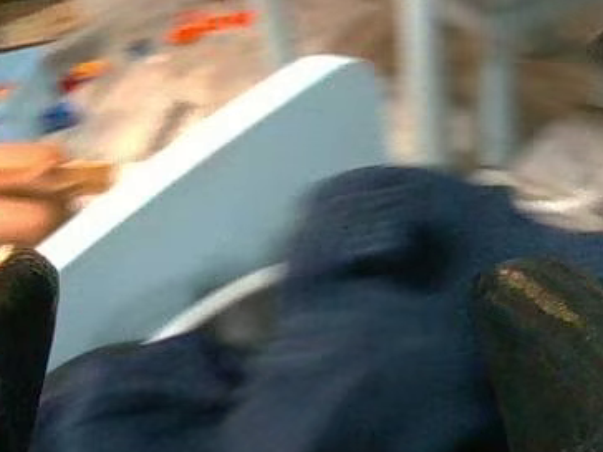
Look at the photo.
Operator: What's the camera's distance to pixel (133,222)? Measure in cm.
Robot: 34.8 centimetres.
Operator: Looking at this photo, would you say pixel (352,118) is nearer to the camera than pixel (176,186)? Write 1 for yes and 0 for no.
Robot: 0
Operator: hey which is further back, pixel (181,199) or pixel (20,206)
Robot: Pixel (20,206).
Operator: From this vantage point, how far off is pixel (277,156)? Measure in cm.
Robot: 39.8 centimetres.
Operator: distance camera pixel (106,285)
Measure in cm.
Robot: 34.6 centimetres.
